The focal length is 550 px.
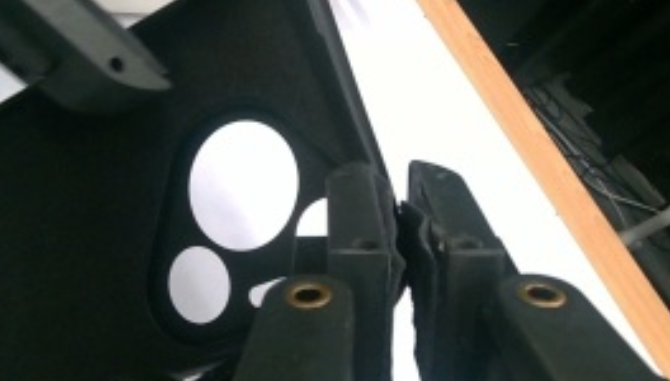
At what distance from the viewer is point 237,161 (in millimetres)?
294

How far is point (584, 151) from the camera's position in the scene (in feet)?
6.37

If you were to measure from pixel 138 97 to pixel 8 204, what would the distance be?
0.178ft

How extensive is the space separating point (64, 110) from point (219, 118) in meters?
0.04

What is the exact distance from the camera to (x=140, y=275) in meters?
0.11

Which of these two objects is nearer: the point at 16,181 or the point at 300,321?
the point at 300,321

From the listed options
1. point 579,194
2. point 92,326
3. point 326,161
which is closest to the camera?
point 326,161

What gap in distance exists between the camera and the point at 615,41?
193.9cm

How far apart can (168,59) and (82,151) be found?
3.1 centimetres

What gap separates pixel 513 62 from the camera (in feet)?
5.21

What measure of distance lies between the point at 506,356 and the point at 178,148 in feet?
0.23

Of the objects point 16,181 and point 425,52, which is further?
point 425,52

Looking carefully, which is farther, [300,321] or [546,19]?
[546,19]

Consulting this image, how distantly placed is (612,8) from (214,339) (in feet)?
5.03

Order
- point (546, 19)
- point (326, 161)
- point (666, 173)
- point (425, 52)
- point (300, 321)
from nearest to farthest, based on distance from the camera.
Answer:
1. point (300, 321)
2. point (326, 161)
3. point (425, 52)
4. point (546, 19)
5. point (666, 173)

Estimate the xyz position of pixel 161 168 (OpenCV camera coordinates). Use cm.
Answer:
(-3.4, -0.4, 10.8)

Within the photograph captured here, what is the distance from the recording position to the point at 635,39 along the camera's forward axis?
1884mm

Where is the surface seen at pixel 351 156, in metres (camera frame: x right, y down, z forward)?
(0.003, -0.006, 0.093)

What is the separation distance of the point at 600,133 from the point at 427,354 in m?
2.21

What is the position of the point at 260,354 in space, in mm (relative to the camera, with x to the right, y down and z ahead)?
(-8, 17, 58)

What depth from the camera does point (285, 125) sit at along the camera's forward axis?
0.10 meters

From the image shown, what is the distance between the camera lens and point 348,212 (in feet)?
0.26

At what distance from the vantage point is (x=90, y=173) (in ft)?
0.39
